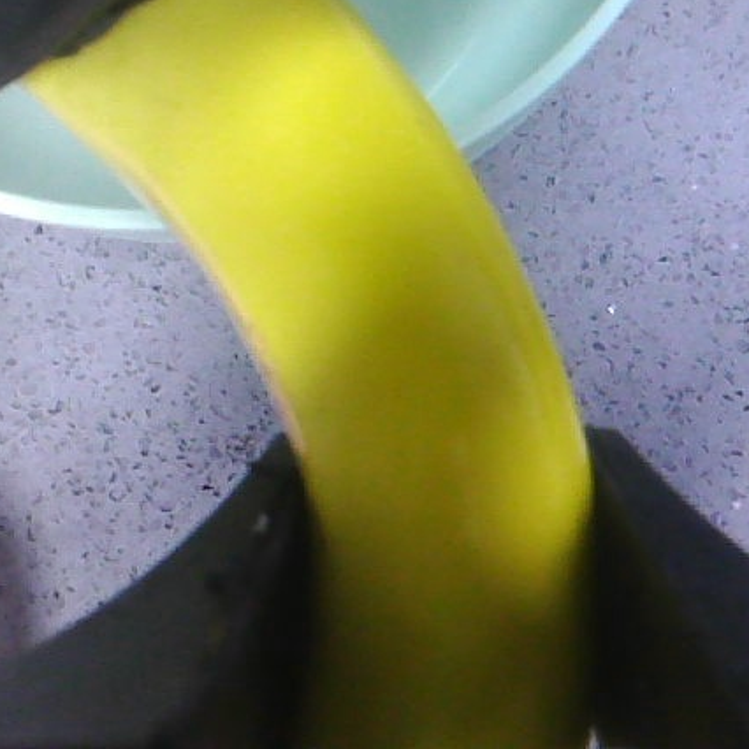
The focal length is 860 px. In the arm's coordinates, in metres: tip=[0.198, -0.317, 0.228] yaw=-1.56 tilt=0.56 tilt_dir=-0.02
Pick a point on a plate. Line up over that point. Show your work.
Plate: pixel (487, 0)
Going straight down, the gripper lands at: (441, 538)
Offset right in the image ≈ 0.012 m
Offset up in the image ≈ 0.129 m
Image right, in the arm's axes = (cos(yaw), sin(yaw)) = (cos(-1.56), sin(-1.56)) = (0.011, -1.000)
Image up, in the arm's axes = (-sin(yaw), cos(yaw)) = (1.000, 0.011)
Move = offset right · image right + offset up · image up = 0.012 · (0.011, -1.000) + 0.129 · (1.000, 0.011) = (0.129, -0.011) m
New position = tip + move = (0.198, -0.317) + (0.129, -0.011) = (0.327, -0.328) m
Length of the move = √(0.129² + (-0.011)²) = 0.129 m
Already lined up (within 0.02 m)? 0.129 ≥ 0.02, so no
